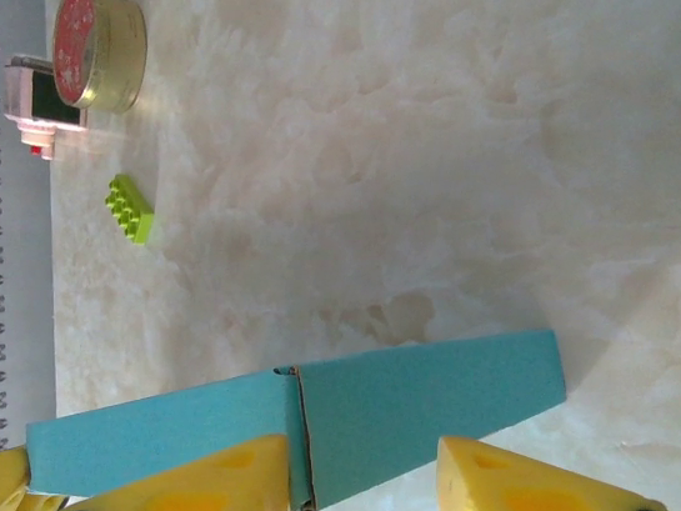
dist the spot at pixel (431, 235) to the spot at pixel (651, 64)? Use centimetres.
10.5

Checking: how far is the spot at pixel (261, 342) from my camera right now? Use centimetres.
31.3

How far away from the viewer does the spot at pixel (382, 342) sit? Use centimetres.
24.4

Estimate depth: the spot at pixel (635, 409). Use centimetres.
16.5

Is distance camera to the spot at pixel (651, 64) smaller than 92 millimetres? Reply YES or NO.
NO

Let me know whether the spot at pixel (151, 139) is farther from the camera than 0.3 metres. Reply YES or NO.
YES

